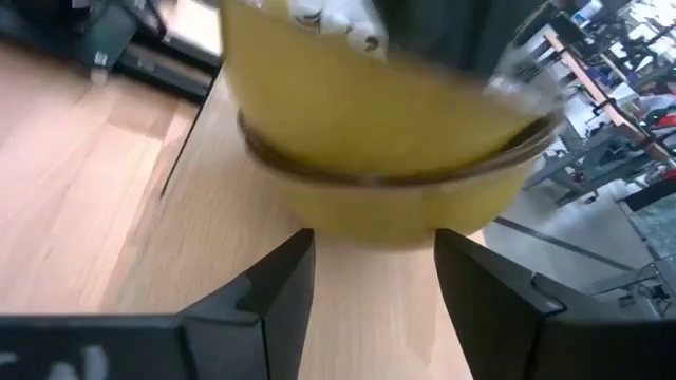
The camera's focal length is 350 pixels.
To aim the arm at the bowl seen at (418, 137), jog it 10 mm right and 38 mm up.
